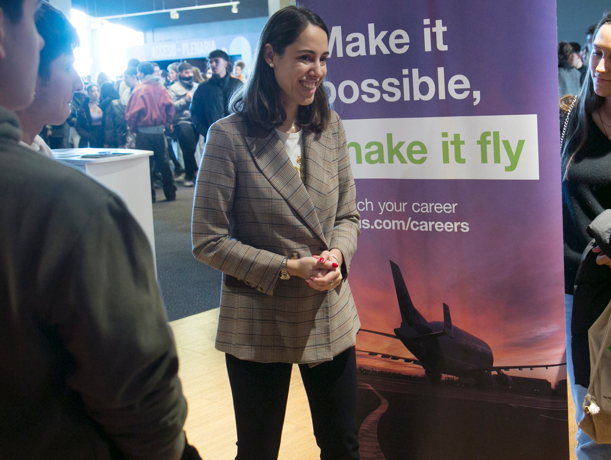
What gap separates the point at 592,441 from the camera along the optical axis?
2.08m

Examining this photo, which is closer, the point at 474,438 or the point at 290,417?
the point at 474,438

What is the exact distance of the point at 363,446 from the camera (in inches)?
90.6

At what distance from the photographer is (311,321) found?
181 centimetres

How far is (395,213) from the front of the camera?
218 centimetres

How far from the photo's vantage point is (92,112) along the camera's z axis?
32.1 feet

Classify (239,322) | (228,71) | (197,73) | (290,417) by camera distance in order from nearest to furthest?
(239,322) → (290,417) → (228,71) → (197,73)

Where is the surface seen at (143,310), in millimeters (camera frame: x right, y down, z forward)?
(-192, 96, 831)

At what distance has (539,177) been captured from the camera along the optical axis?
76.5 inches

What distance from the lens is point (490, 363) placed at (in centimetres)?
212

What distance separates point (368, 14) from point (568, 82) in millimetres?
5468

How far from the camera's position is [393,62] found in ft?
6.85

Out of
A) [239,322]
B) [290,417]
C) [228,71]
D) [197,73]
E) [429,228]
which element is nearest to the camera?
[239,322]

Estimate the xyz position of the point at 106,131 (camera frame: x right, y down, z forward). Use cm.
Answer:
(-278, -139, 969)

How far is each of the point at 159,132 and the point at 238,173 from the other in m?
7.42

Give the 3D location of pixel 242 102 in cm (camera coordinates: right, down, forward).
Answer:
(-17, -35, 188)

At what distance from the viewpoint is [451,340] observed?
217 centimetres

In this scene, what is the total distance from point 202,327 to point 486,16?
10.9ft

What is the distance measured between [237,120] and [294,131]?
17 cm

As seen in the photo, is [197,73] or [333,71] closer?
[333,71]

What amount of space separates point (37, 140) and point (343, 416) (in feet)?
3.68

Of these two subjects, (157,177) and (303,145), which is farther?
(157,177)

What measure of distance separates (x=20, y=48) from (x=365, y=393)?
5.69 ft
